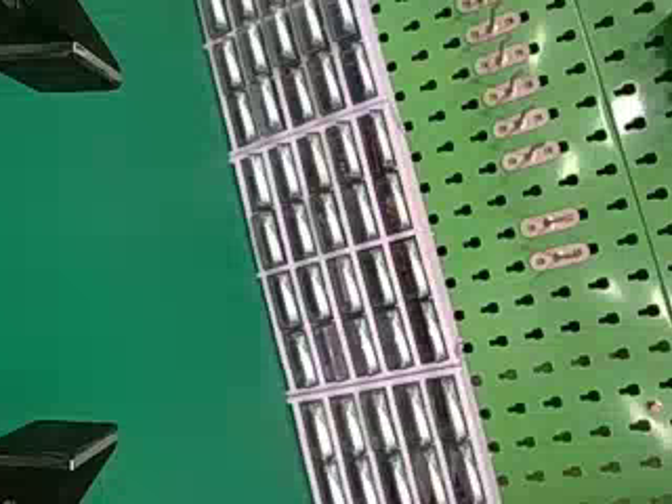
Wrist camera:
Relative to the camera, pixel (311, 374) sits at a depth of 58.1 centimeters.
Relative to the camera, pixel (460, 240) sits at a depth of 67.8 centimeters.
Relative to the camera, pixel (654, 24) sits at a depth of 60.5 centimeters.
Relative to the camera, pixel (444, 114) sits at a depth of 69.0 centimeters.
